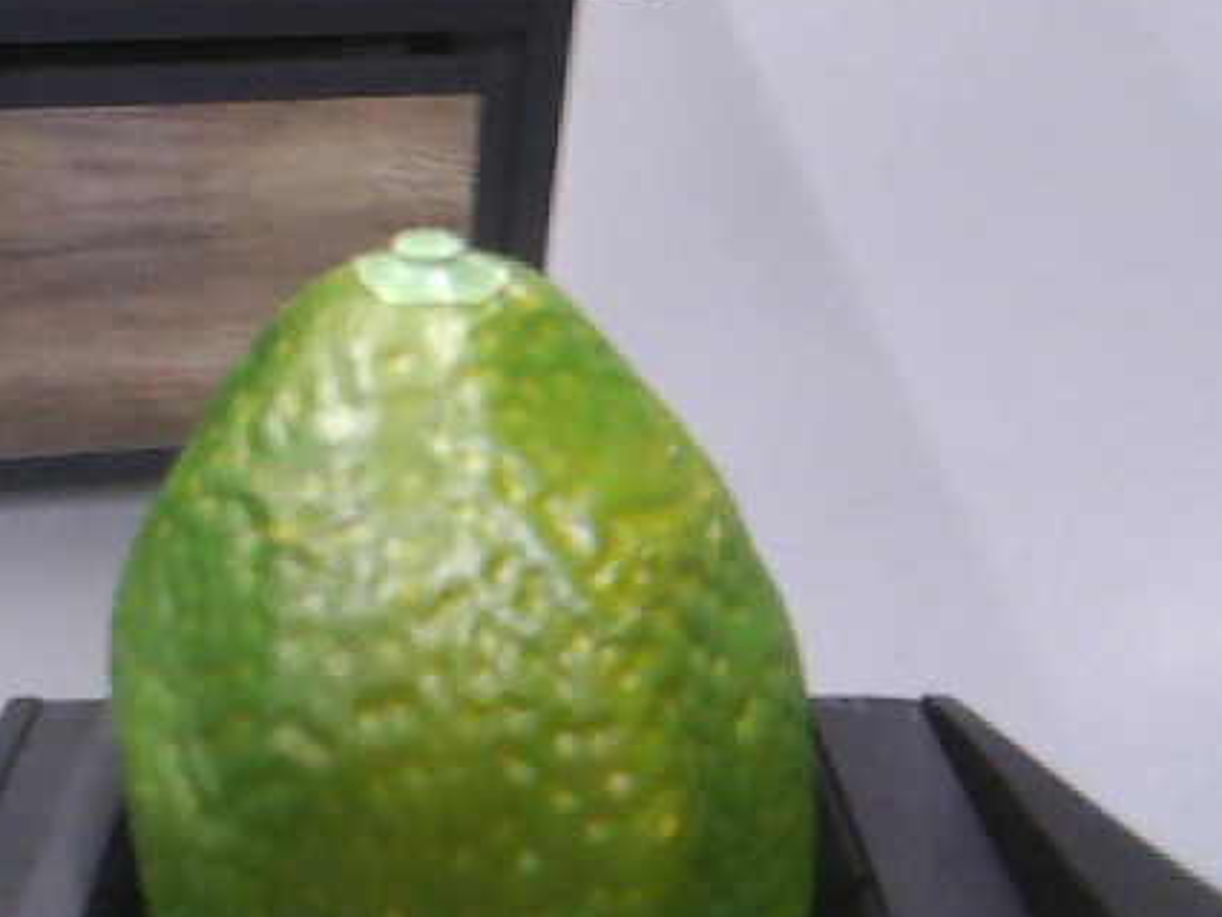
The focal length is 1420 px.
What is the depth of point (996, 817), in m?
0.114
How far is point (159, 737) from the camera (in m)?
0.112
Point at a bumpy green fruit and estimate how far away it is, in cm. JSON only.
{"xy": [464, 697], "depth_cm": 10.2}
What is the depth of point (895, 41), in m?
2.177
